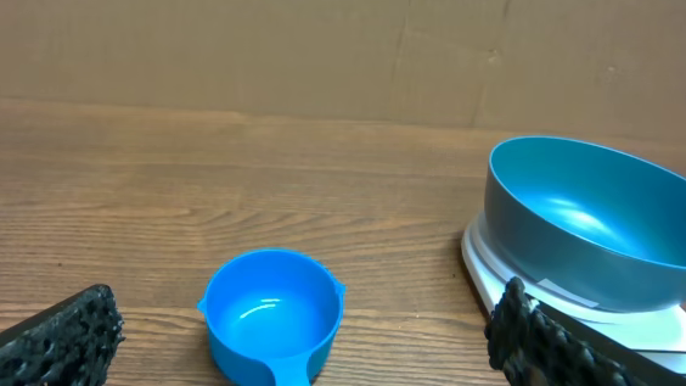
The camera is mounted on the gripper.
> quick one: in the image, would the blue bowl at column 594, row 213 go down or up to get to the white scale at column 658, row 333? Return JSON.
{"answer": "down"}
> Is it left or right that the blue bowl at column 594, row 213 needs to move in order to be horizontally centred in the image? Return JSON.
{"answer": "left"}
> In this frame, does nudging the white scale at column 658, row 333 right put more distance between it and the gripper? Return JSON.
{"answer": true}
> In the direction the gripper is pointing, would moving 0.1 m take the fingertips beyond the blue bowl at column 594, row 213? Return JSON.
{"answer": false}
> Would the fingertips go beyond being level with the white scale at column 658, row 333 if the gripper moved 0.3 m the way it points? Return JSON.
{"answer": true}
